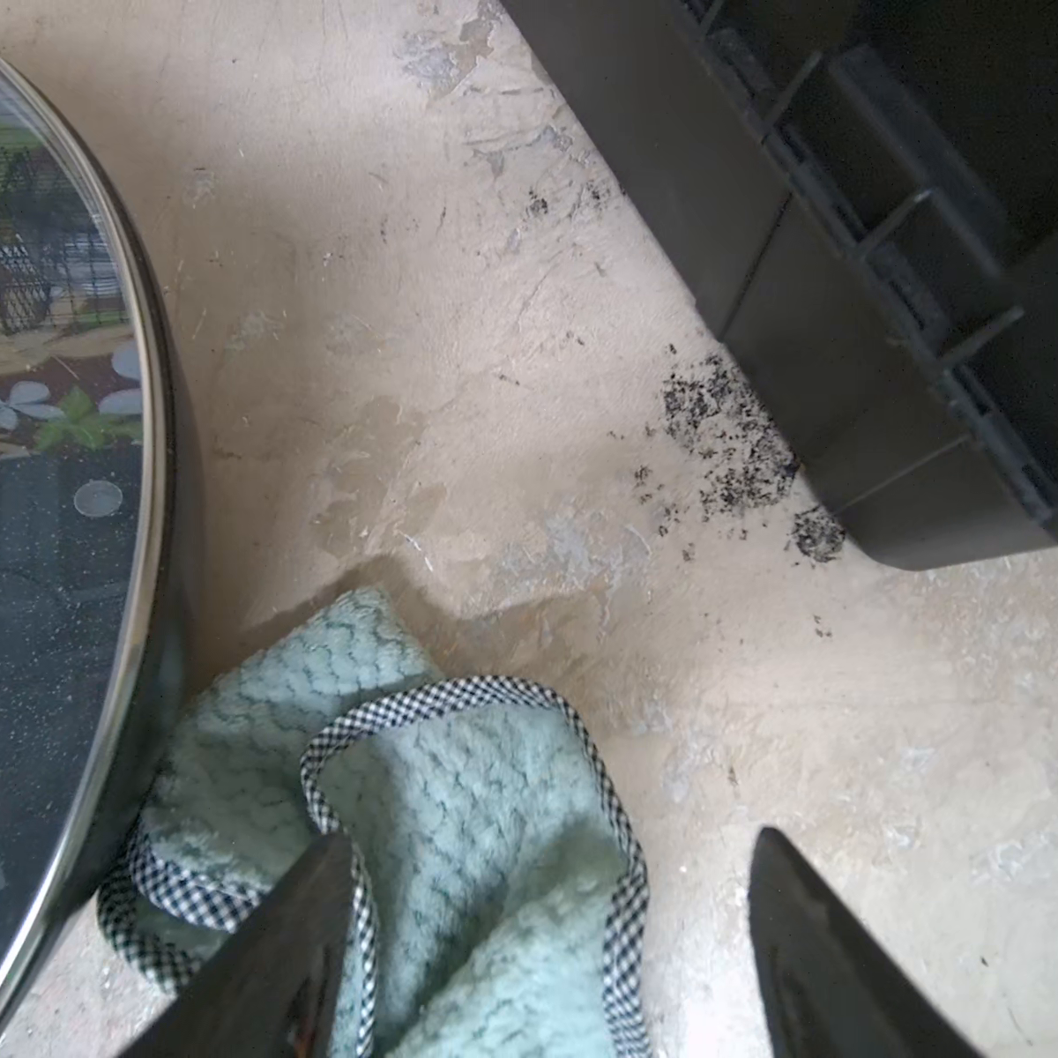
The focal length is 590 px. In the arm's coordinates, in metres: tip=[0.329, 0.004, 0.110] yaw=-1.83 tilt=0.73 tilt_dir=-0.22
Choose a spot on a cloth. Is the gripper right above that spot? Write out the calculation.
Cloth: at (456, 773)
Spot straight below the gripper: (555, 798)
Error right in the picture ≈ -0.028 m
Error up in the picture ≈ 0.005 m
Picture right, in the arm's axes = (cos(yaw), sin(yaw)) = (cos(-1.83), sin(-1.83)) = (-0.256, -0.967)
Picture up, in the arm's axes = (-sin(yaw), cos(yaw)) = (0.967, -0.256)
Move = error right × picture right + error up × picture up = -0.028 × (-0.256, -0.967) + 0.005 × (0.967, -0.256) = (0.012, 0.026) m
New position = tip + move = (0.329, 0.004) + (0.012, 0.026) = (0.341, 0.030) m
Distance to move = √(0.012² + 0.026²) = 0.029 m
Lined up (within 0.02 m)? 0.029 ≥ 0.02, so no
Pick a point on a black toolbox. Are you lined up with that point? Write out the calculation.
Black toolbox: at (1026, 229)
Spot straight below the gripper: (555, 798)
Error right in the picture ≈ 0.080 m
Error up in the picture ≈ 0.096 m
Picture right, in the arm's axes = (cos(yaw), sin(yaw)) = (cos(-1.83), sin(-1.83)) = (-0.256, -0.967)
Picture up, in the arm's axes = (-sin(yaw), cos(yaw)) = (0.967, -0.256)
Move = error right × picture right + error up × picture up = 0.080 × (-0.256, -0.967) + 0.096 × (0.967, -0.256) = (0.072, -0.102) m
New position = tip + move = (0.329, 0.004) + (0.072, -0.102) = (0.401, -0.098) m
Distance to move = √(0.072² + (-0.102)²) = 0.125 m
Lined up (within 0.02 m)? 0.125 ≥ 0.02, so no
